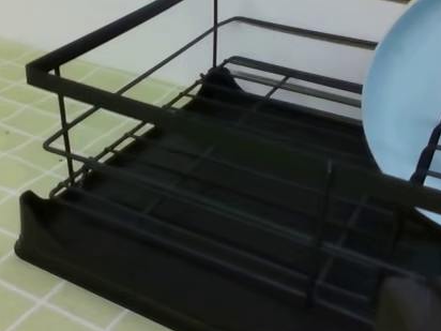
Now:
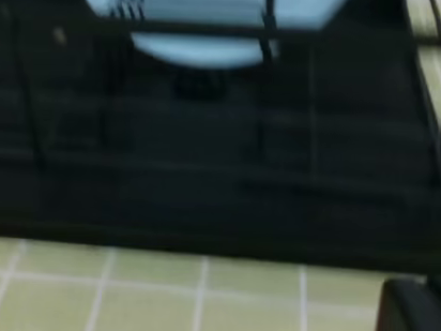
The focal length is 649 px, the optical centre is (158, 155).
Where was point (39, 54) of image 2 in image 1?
[308, 188]
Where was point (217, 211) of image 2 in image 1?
out of view
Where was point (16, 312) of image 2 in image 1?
out of view
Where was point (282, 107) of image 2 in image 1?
out of view
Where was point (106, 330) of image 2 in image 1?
out of view
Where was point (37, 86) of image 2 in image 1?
[304, 221]
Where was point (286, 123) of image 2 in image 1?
out of view
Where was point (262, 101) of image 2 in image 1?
out of view
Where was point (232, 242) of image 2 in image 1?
out of view
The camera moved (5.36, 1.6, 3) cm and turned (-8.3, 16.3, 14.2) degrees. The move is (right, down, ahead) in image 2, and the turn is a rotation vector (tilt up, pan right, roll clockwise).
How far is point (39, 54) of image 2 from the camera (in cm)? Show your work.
In image 1: (308, 188)
Lens distortion: small
With the camera's turn undone = (308, 188) rotated by (8.3, -16.3, -14.2) degrees = (114, 80)
Disparity in x = 114 - 39 = 75 px
Pixels from centre = 114 - 158 = -44 px
Depth = (focal length · move right - pixels from centre · move ahead) / disparity = (649 · 5.36 - (-44) · 3) / 75 = (3478.64 - (-132)) / 75 = 3610.64 / 75 = 48.1 cm
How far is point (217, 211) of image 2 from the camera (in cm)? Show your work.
In image 1: out of view, so can't triangulate
Depth ≈ 35.7 cm
